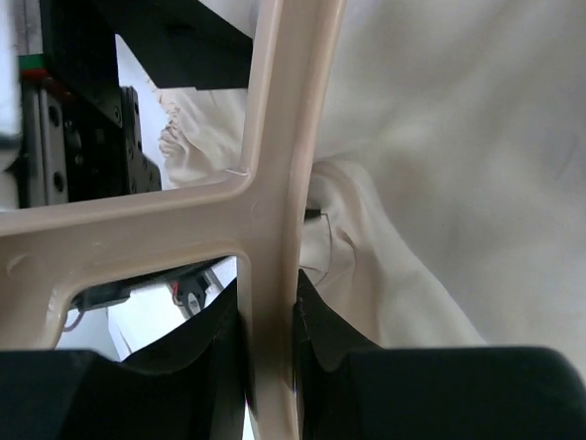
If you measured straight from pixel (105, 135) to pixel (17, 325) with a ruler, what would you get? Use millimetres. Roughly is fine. 105
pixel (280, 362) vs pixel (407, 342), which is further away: pixel (407, 342)
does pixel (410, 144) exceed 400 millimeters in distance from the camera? no
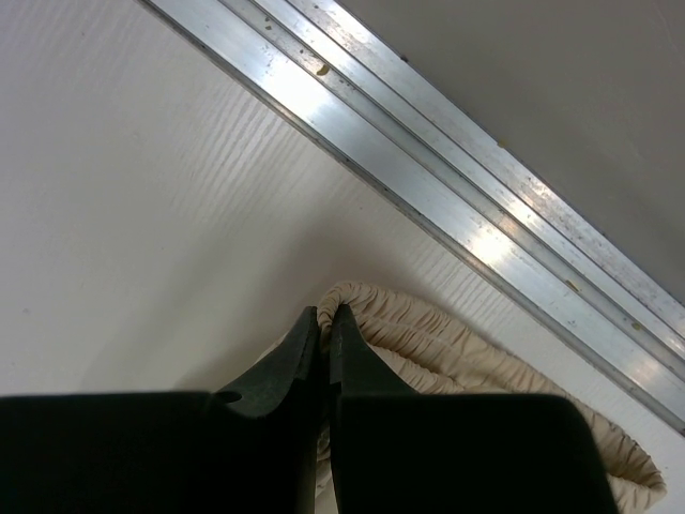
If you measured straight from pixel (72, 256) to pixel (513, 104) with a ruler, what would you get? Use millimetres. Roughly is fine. 237
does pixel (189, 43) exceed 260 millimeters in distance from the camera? no
